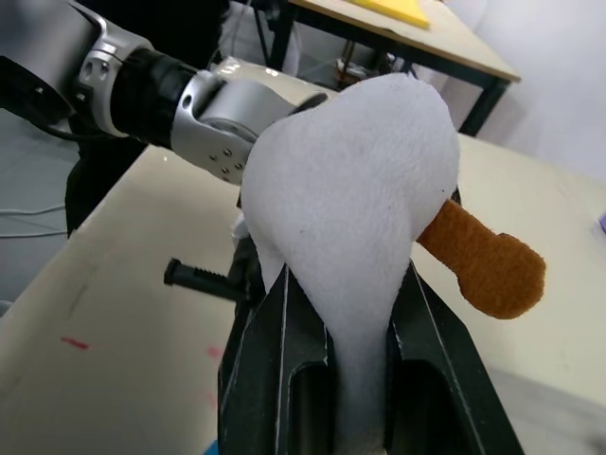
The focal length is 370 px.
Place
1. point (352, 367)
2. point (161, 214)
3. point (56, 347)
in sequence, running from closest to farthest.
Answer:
point (352, 367)
point (56, 347)
point (161, 214)

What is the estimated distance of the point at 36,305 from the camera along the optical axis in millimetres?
224

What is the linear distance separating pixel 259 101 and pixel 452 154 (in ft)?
0.582

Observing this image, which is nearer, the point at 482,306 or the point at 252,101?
the point at 482,306

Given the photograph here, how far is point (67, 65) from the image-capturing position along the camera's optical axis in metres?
0.213

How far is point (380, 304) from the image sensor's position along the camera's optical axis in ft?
0.206

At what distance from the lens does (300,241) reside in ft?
0.222

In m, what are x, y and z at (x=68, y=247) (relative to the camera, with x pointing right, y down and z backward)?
(-0.166, 0.016, -0.260)

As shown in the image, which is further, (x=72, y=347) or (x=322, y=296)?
(x=72, y=347)

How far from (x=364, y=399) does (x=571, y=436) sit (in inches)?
10.64

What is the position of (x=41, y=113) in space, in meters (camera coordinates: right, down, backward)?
(-0.160, -0.069, -0.224)

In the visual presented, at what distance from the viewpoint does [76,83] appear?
8.52 inches

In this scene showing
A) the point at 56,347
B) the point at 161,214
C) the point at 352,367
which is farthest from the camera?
the point at 161,214

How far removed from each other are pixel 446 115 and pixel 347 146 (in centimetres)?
2.4

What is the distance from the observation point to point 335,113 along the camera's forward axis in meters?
0.077

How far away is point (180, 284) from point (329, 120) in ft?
0.461

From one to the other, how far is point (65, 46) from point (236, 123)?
0.356 ft

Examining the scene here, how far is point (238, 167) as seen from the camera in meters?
0.234

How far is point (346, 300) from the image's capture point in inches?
2.45

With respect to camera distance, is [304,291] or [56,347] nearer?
[304,291]

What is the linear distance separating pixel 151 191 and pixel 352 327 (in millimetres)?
303

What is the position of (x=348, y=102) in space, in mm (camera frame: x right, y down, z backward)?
(10, -26, -77)

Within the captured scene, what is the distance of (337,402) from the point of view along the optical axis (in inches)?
2.42
